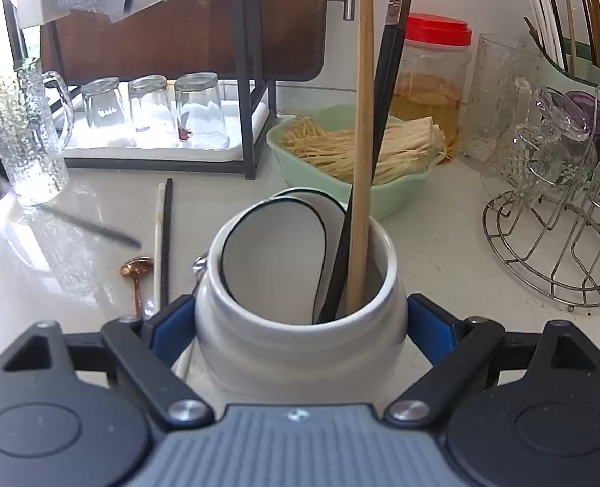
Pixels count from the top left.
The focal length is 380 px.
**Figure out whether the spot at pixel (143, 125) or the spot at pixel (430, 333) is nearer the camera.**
spot at pixel (430, 333)

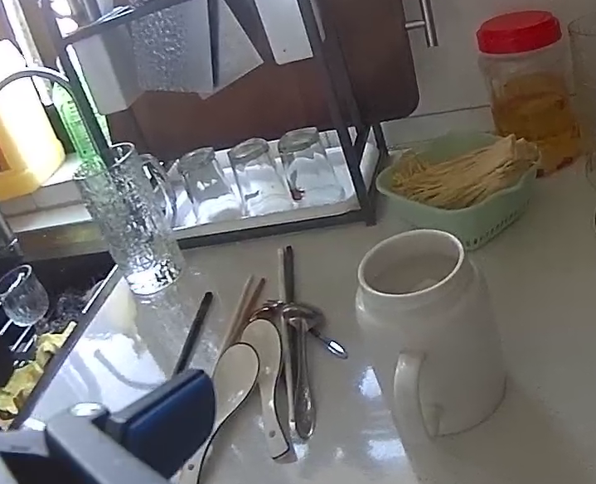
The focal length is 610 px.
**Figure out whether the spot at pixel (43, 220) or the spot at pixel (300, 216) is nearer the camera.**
spot at pixel (300, 216)

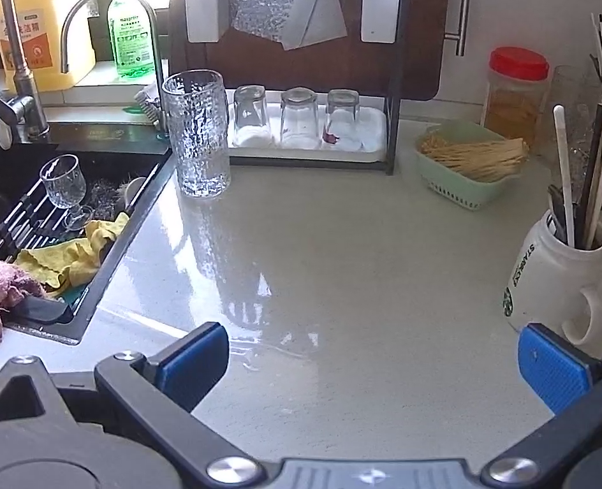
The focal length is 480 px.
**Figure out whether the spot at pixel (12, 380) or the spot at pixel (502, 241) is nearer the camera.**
spot at pixel (12, 380)

